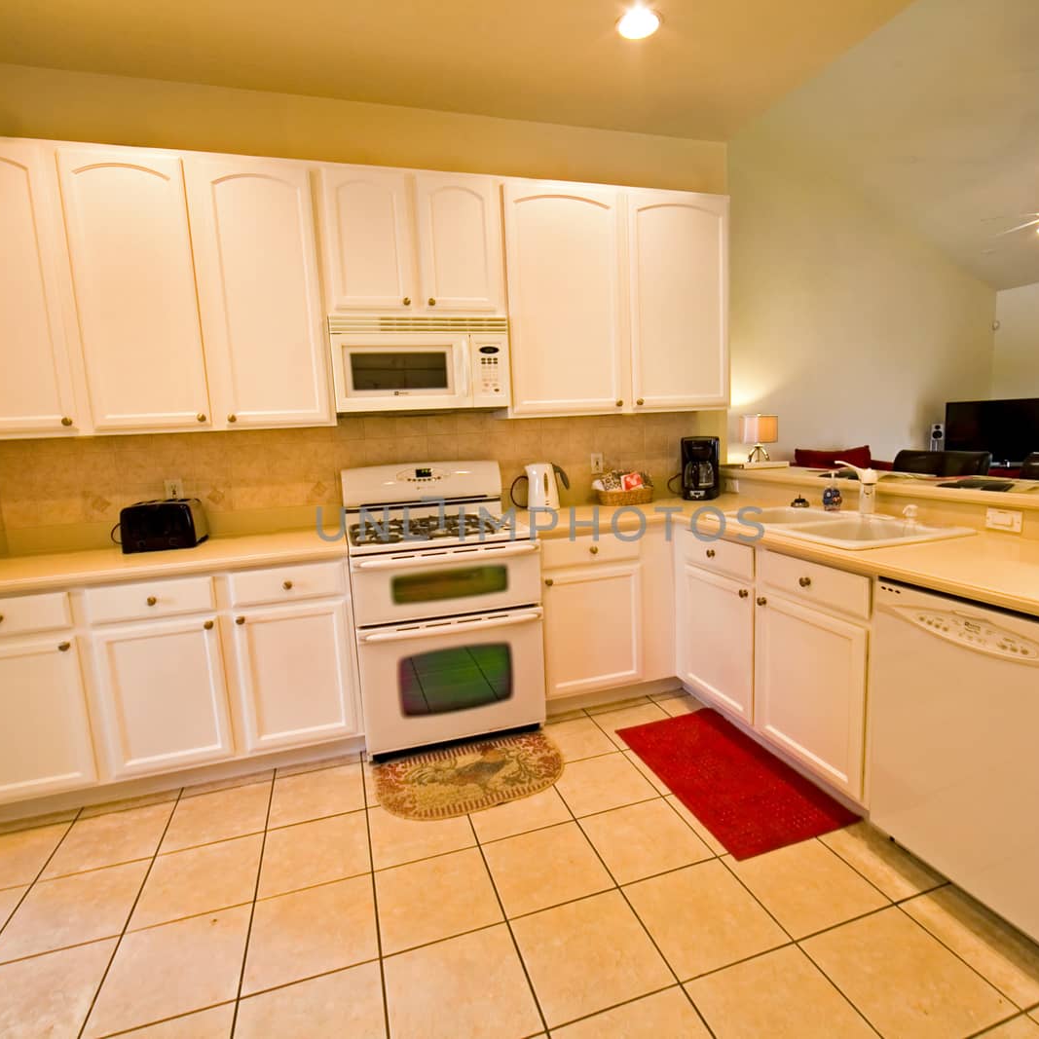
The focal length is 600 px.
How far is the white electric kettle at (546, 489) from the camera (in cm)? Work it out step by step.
Endpoints: (547, 463), (547, 510)
True size: about 22.1 cm
Size in the image = 510 - 463 = 47 px
Depth = focal length * true size / size in the image = 600 * 22.1 / 47 = 282.1 cm
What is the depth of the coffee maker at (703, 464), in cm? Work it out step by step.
Endpoints: (700, 436), (700, 500)
True size: about 32.9 cm
Size in the image = 500 - 436 = 64 px
Depth = focal length * true size / size in the image = 600 * 32.9 / 64 = 308.4 cm
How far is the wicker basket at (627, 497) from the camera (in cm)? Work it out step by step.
Endpoints: (596, 499), (653, 494)
True size: about 28.4 cm
Size in the image = sqrt((653 - 596)^2 + (499 - 494)^2) = 57 px
Depth = focal length * true size / size in the image = 600 * 28.4 / 57 = 298.9 cm
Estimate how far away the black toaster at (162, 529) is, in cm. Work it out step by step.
Endpoints: (116, 530), (207, 521)
True size: about 35.7 cm
Size in the image = sqrt((207 - 116)^2 + (530 - 521)^2) = 91 px
Depth = focal length * true size / size in the image = 600 * 35.7 / 91 = 235.4 cm
